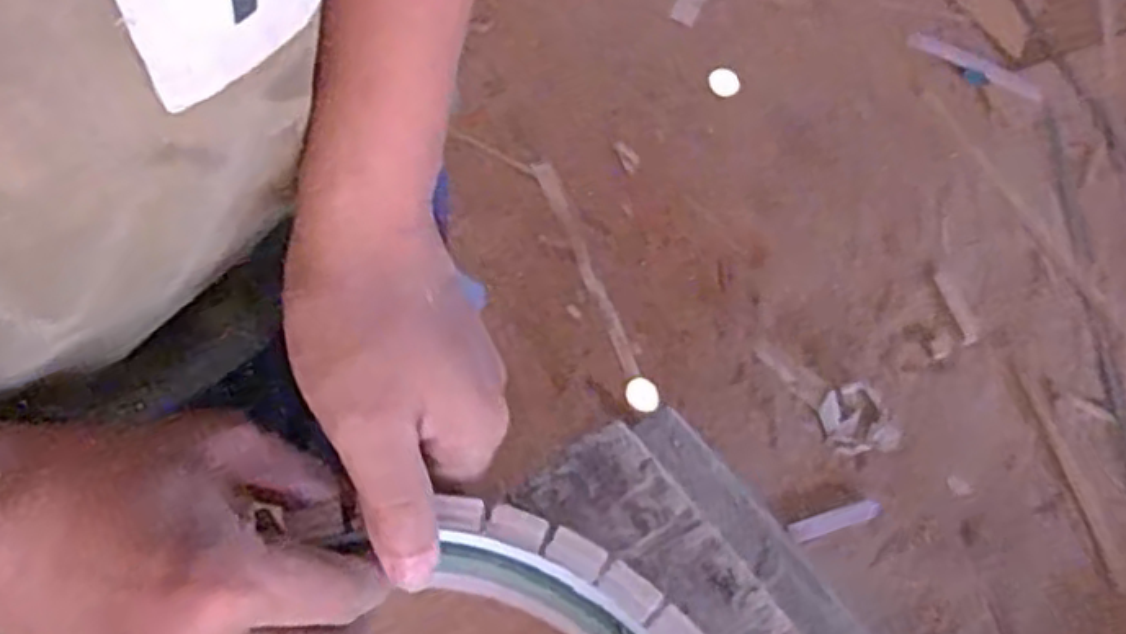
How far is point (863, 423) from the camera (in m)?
1.396
